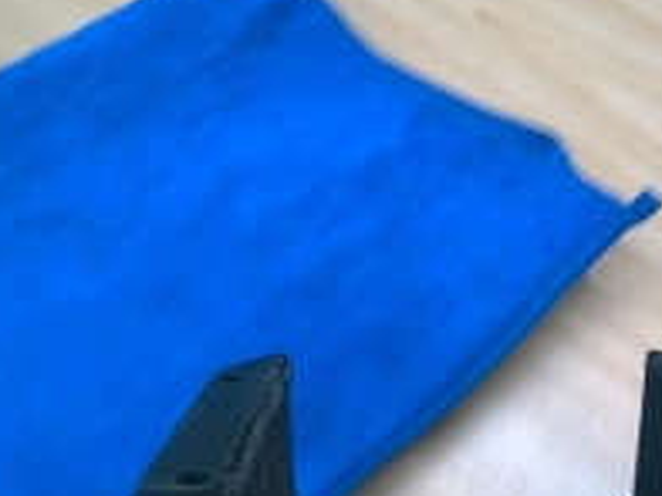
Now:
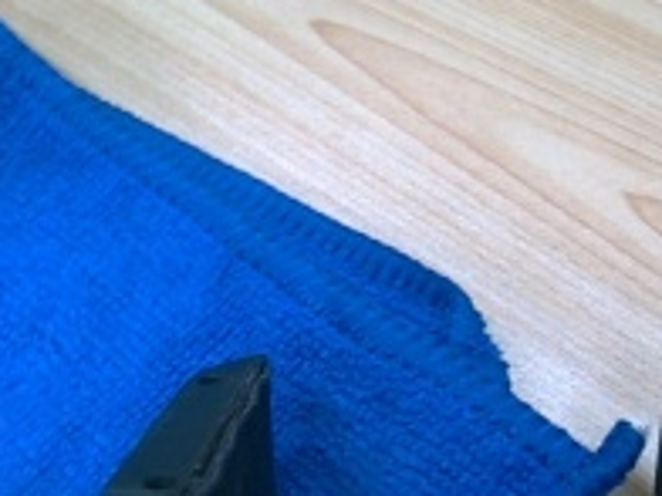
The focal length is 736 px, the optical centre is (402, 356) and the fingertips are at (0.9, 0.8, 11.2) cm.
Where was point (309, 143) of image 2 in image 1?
[468, 75]
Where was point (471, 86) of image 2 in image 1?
[575, 57]
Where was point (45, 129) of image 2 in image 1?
[321, 27]
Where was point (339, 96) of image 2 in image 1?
[490, 53]
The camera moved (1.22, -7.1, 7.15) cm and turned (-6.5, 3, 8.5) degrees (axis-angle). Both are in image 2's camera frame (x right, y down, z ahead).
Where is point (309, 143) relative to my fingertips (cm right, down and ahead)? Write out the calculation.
In image 1: (468, 75)
Lens distortion: small
With the camera's turn undone = (468, 75) rotated by (6.5, -3, -8.5) degrees = (381, -29)
Disparity in y = -29 - 143 = -172 px
Pixels from centre = -29 - 356 = -385 px
Depth = (focal length * move down - pixels from centre * move ahead) / disparity = (736 * (-7.1) - (-385) * 7.15) / (-172) = (-5225.6 - (-2752.75)) / (-172) = -2472.85 / (-172) = 14.4 cm
Right of the camera = (x - centre x) * depth / focal length = (309 - 402) * 14.4 / 736 = -1.8 cm
Down from the camera = (y - centre y) * depth / focal length = (143 - 356) * 14.4 / 736 = -4.2 cm
From the fingertips = (right, down, depth) - fingertips = (-1.8, -4.2, 14.4) - (0.9, 0.8, 11.2) = (-2.7, -5.0, 3.2) cm
Between the fingers? no
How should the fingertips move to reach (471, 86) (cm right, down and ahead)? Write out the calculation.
In image 1: (575, 57)
Lens distortion: small
With the camera's turn undone = (575, 57) rotated by (6.5, -3, -8.5) degrees = (489, -63)
Disparity in y = -63 - 86 = -149 px
Pixels from centre = -63 - 356 = -419 px
Depth = (focal length * move down - pixels from centre * move ahead) / disparity = (736 * (-7.1) - (-419) * 7.15) / (-149) = (-5225.6 - (-2995.85)) / (-149) = -2229.75 / (-149) = 15.0 cm
Right of the camera = (x - centre x) * depth / focal length = (471 - 402) * 15.0 / 736 = 1.4 cm
Down from the camera = (y - centre y) * depth / focal length = (86 - 356) * 15.0 / 736 = -5.5 cm
From the fingertips = (right, down, depth) - fingertips = (1.4, -5.5, 15.0) - (0.9, 0.8, 11.2) = (0.5, -6.3, 3.8) cm
Between the fingers? no
